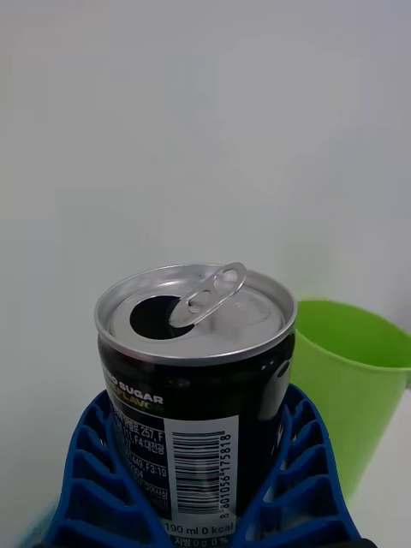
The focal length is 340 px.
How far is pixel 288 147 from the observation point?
0.34 metres

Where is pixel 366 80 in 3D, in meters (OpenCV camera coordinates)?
(0.181, -0.218, 0.373)

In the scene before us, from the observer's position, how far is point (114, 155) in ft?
0.79

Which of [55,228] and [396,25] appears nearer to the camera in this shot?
[55,228]

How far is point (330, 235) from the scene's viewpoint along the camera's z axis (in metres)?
0.45

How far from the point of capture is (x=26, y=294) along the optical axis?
0.792 ft

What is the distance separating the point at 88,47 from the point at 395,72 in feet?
1.22

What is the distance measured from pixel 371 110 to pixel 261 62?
0.19m

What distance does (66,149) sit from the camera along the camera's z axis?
22.0 centimetres

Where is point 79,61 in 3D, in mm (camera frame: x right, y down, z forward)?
(-77, -132, 205)

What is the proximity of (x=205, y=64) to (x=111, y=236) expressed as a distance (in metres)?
0.15

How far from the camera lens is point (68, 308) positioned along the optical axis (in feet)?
0.87

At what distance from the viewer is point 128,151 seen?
0.806 feet

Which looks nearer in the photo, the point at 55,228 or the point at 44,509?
the point at 55,228

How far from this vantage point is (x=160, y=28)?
225 millimetres

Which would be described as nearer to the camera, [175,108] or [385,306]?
[175,108]

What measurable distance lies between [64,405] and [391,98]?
506 mm

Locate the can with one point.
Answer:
(194, 386)
